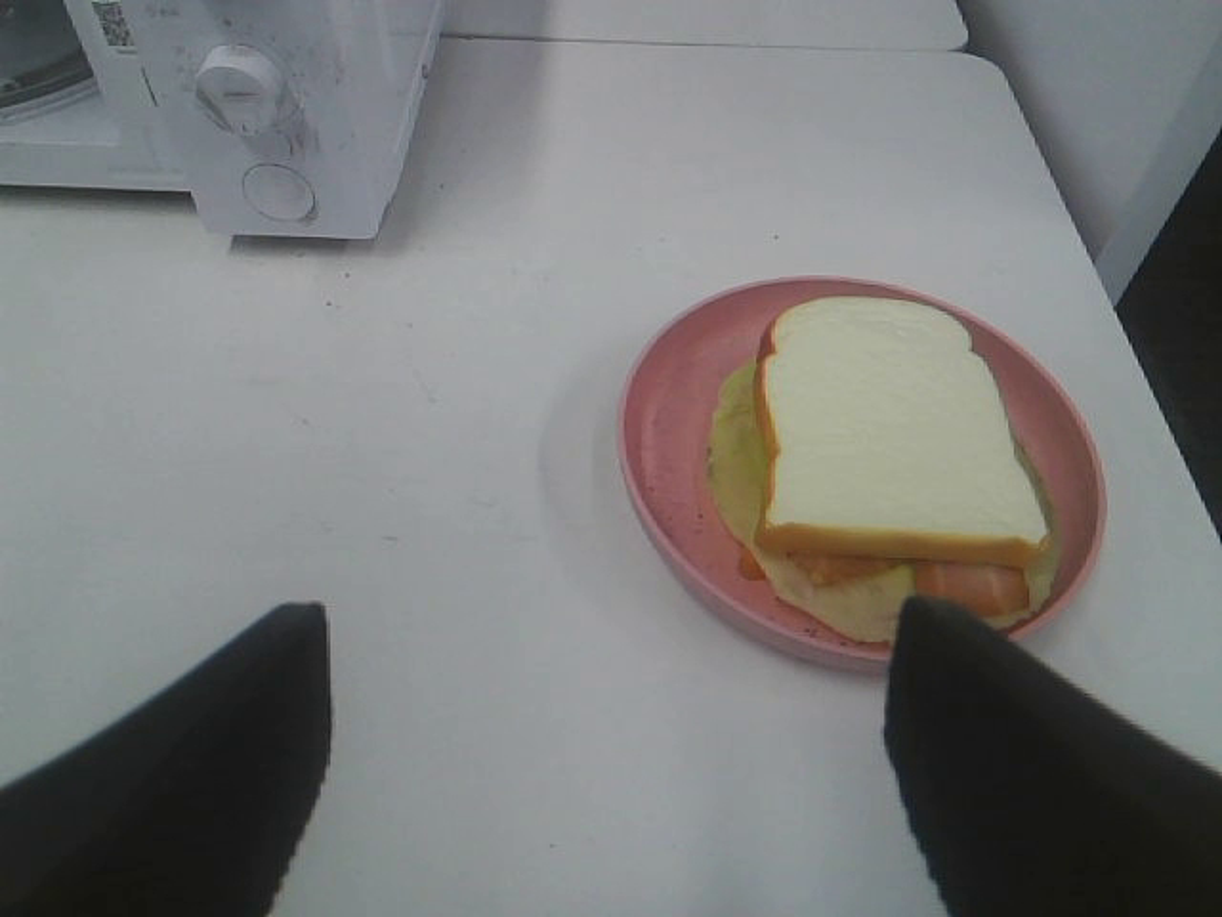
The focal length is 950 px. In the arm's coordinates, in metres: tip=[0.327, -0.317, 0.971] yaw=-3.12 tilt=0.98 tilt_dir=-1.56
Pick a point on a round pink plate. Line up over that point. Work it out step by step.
Round pink plate: pixel (661, 461)
Spot straight below the gripper: below the picture
Offset right in the picture ≈ 0.036 m
Offset up in the picture ≈ 0.190 m
Picture right, in the arm's axes = (cos(yaw), sin(yaw)) = (cos(-3.12), sin(-3.12)) = (-1.000, -0.022)
Picture up, in the arm's axes = (-sin(yaw), cos(yaw)) = (0.022, -1.000)
Move = offset right × picture right + offset up × picture up = 0.036 × (-1.000, -0.022) + 0.190 × (0.022, -1.000) = (-0.032, -0.191) m
Target = tip + move = (0.327, -0.317) + (-0.032, -0.191) = (0.295, -0.508) m
Distance to move = √((-0.032)² + (-0.191)²) = 0.194 m
Already lined up (within 0.02 m)? 0.194 ≥ 0.02, so no
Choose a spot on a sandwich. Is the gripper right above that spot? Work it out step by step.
Sandwich: pixel (896, 444)
Spot straight below the gripper: below the picture
Offset right in the picture ≈ 0.127 m
Offset up in the picture ≈ 0.171 m
Picture right, in the arm's axes = (cos(yaw), sin(yaw)) = (cos(-3.12), sin(-3.12)) = (-1.000, -0.022)
Picture up, in the arm's axes = (-sin(yaw), cos(yaw)) = (0.022, -1.000)
Move = offset right × picture right + offset up × picture up = 0.127 × (-1.000, -0.022) + 0.171 × (0.022, -1.000) = (-0.123, -0.174) m
Target = tip + move = (0.327, -0.317) + (-0.123, -0.174) = (0.204, -0.491) m
Distance to move = √((-0.123)² + (-0.174)²) = 0.213 m
Lined up (within 0.02 m)? 0.213 ≥ 0.02, so no
